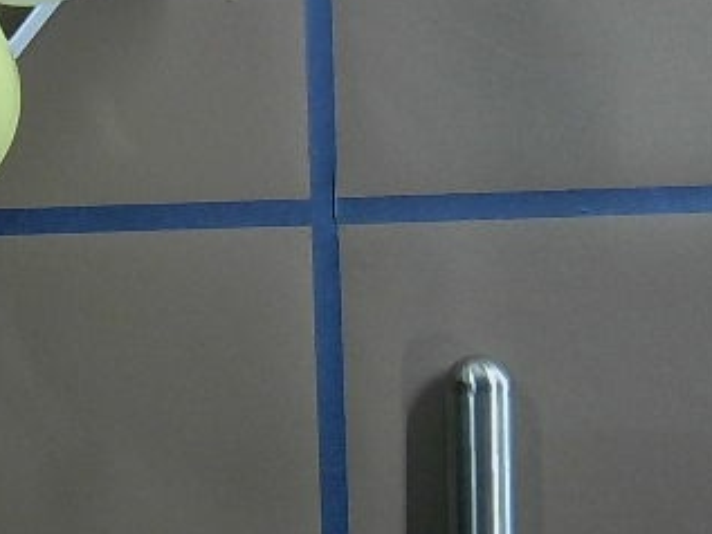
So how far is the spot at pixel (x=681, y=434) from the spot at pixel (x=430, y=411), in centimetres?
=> Roughly 8.9 centimetres.
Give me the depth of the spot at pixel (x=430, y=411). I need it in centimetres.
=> It's about 38.0 centimetres away.
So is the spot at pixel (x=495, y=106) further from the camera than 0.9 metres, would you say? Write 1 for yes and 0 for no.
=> 0
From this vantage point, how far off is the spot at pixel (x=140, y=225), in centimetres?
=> About 37.2 centimetres.
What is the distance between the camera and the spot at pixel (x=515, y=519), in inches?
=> About 15.0 inches.
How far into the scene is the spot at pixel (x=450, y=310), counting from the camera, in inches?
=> I'd estimate 15.0 inches.
